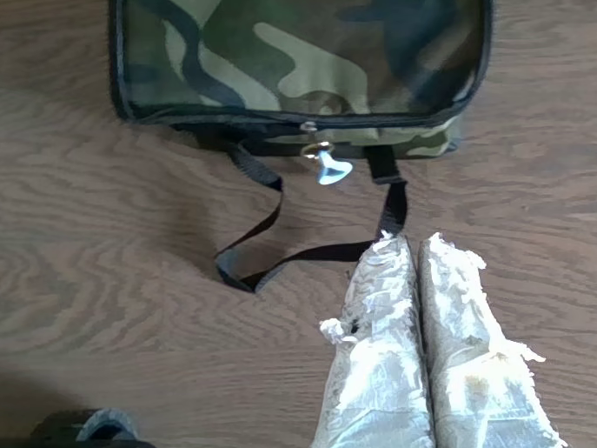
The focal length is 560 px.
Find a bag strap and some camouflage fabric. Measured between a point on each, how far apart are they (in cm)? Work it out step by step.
Bag strap: at (341, 252), depth ≈ 59.5 cm
Camouflage fabric: at (315, 46), depth ≈ 45.9 cm
Offset in the image plane ≈ 16.0 cm
Depth offset = 59.5 - 45.9 = 13.6 cm
Straight-line distance = sqrt(offset in the image plane^2 + depth offset^2) = sqrt(16.0^2 + 13.6^2) = 21.0 cm
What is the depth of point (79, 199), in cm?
64.1
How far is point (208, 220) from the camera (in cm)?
62.7
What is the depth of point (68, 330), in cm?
63.6
